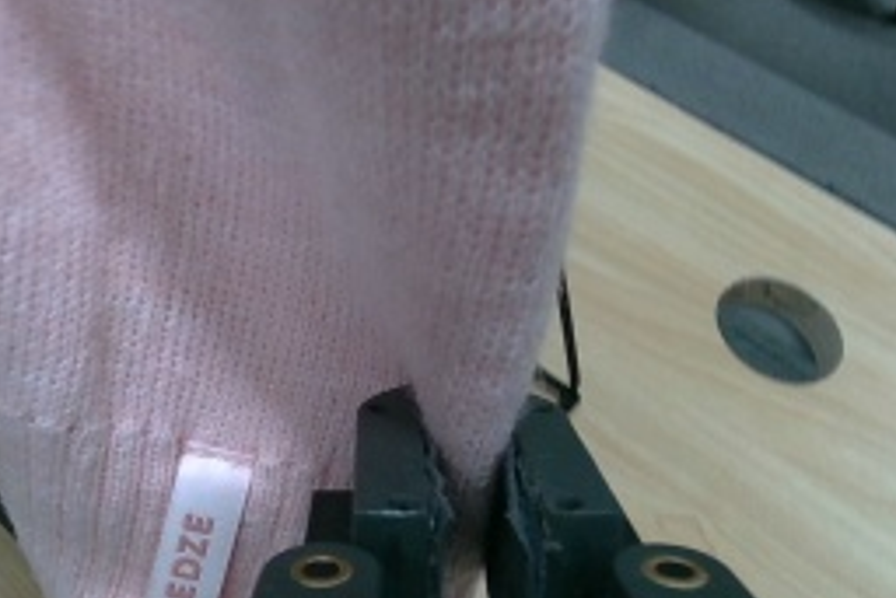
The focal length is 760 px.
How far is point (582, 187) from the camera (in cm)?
31.8
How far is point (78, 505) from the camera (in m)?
0.13
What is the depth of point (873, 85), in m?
1.33
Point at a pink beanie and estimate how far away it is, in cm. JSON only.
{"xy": [166, 211], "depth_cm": 10.3}
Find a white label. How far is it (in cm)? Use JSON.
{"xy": [208, 498], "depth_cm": 13.1}
